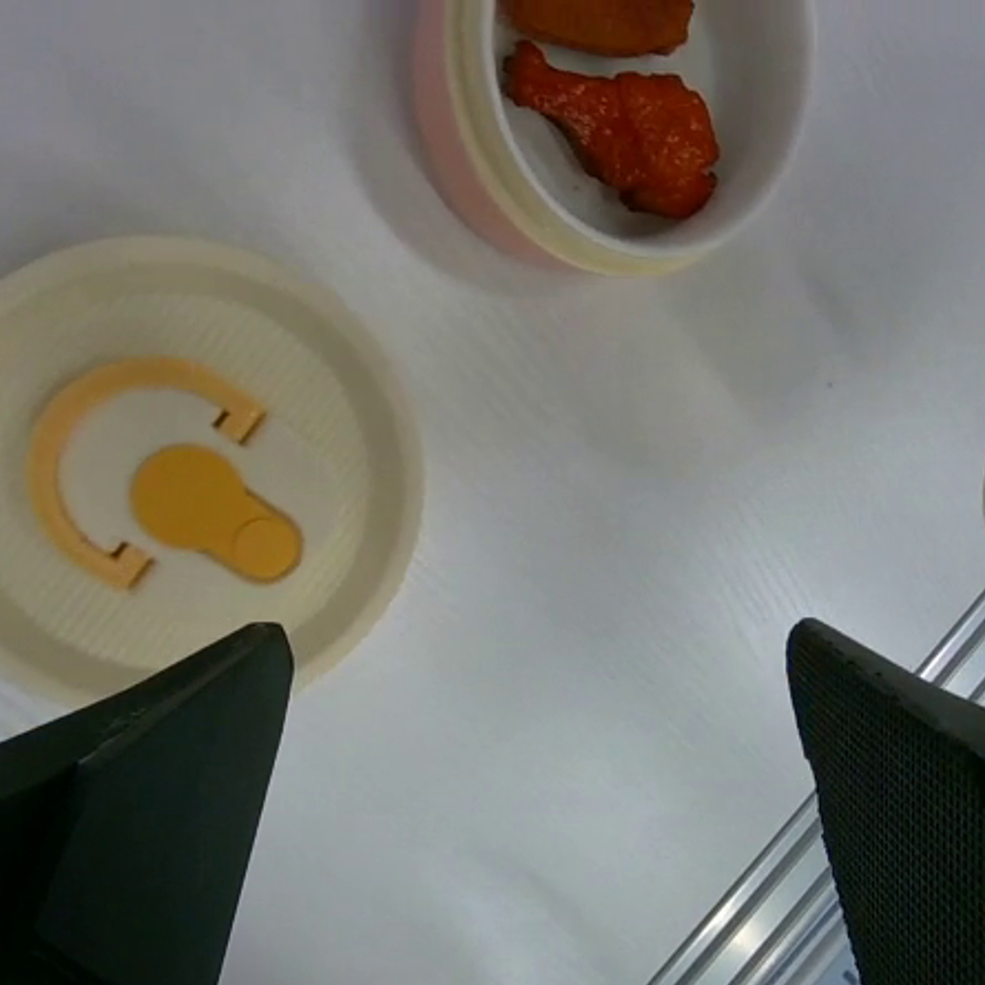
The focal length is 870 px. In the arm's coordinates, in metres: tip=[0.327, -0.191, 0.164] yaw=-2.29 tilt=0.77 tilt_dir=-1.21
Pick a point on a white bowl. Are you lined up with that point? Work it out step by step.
White bowl: at (510, 175)
Going straight down, the gripper lands at: (400, 546)
Error right in the image ~ 0.037 m
Error up in the image ~ 0.095 m
Image right, in the arm's axes = (cos(yaw), sin(yaw)) = (cos(-2.29), sin(-2.29)) = (-0.659, -0.752)
Image up, in the arm's axes = (-sin(yaw), cos(yaw)) = (0.752, -0.659)
Move = error right * image right + error up * image up = 0.037 * (-0.659, -0.752) + 0.095 * (0.752, -0.659) = (0.047, -0.090) m
New position = tip + move = (0.327, -0.191) + (0.047, -0.090) = (0.374, -0.281) m
Length of the move = sqrt(0.047**2 + (-0.090)**2) = 0.102 m
Lined up (within 0.02 m)? 0.102 >= 0.02, so no
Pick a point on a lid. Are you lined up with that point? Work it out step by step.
Lid: at (156, 448)
Going straight down, the gripper lands at: (400, 546)
Error right in the image ~ -0.056 m
Error up in the image ~ 0.028 m
Image right, in the arm's axes = (cos(yaw), sin(yaw)) = (cos(-2.29), sin(-2.29)) = (-0.659, -0.752)
Image up, in the arm's axes = (-sin(yaw), cos(yaw)) = (0.752, -0.659)
Move = error right * image right + error up * image up = -0.056 * (-0.659, -0.752) + 0.028 * (0.752, -0.659) = (0.058, 0.024) m
New position = tip + move = (0.327, -0.191) + (0.058, 0.024) = (0.385, -0.167) m
Length of the move = sqrt(0.058**2 + 0.024**2) = 0.063 m
Lined up (within 0.02 m)? 0.063 >= 0.02, so no
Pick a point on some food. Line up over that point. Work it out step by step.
Food: at (638, 131)
Going straight down, the gripper lands at: (400, 546)
Error right in the image ~ 0.084 m
Error up in the image ~ 0.112 m
Image right, in the arm's axes = (cos(yaw), sin(yaw)) = (cos(-2.29), sin(-2.29)) = (-0.659, -0.752)
Image up, in the arm's axes = (-sin(yaw), cos(yaw)) = (0.752, -0.659)
Move = error right * image right + error up * image up = 0.084 * (-0.659, -0.752) + 0.112 * (0.752, -0.659) = (0.029, -0.137) m
New position = tip + move = (0.327, -0.191) + (0.029, -0.137) = (0.356, -0.328) m
Length of the move = sqrt(0.029**2 + (-0.137)**2) = 0.140 m
Lined up before the move (within 0.02 m)? 0.140 >= 0.02, so no
